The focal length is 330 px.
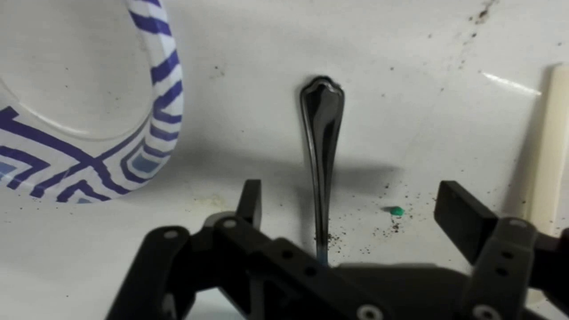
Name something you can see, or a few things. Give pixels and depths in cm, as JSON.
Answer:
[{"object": "silver spoon", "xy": [323, 124], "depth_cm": 16.8}, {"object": "pale stick", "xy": [549, 146], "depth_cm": 15.6}]

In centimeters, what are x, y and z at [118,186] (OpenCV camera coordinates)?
(-8.4, 1.3, 16.3)

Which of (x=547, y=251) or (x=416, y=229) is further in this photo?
(x=416, y=229)

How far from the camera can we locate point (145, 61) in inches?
6.48

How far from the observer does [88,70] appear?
172 mm

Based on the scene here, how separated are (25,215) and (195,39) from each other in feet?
0.663

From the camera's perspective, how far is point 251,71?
0.162 meters

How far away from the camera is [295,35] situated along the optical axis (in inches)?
5.92

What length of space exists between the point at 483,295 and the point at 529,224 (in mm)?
58

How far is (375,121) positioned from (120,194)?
136 mm

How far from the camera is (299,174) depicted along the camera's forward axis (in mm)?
190

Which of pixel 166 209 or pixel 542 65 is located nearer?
pixel 542 65

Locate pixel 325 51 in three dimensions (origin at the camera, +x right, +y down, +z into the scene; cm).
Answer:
(1.8, -5.1, 15.2)

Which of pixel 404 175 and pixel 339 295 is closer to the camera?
pixel 339 295

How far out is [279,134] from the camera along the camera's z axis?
178 millimetres

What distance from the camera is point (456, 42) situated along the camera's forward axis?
0.142 meters

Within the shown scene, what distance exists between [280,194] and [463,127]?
0.346 feet

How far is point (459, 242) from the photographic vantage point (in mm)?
139
